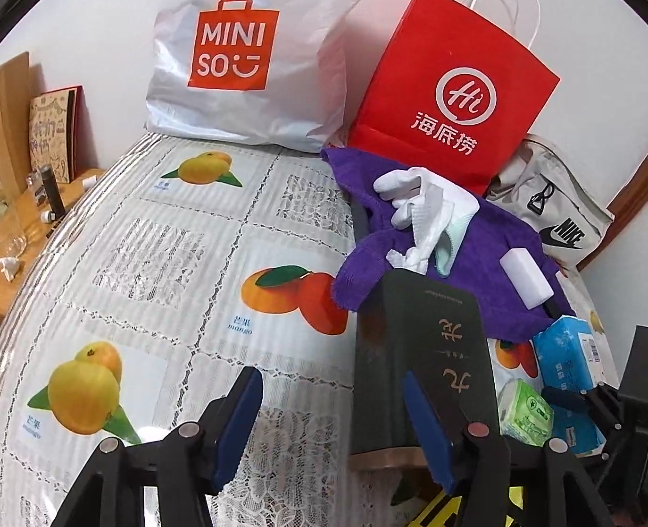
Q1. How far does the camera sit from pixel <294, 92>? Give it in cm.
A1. about 26 cm

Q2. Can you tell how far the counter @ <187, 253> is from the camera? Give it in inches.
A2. about 8 in

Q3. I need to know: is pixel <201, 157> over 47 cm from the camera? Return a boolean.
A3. false

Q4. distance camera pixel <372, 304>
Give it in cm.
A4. about 19 cm

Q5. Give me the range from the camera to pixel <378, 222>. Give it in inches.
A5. about 10 in

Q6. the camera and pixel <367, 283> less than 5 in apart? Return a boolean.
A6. false

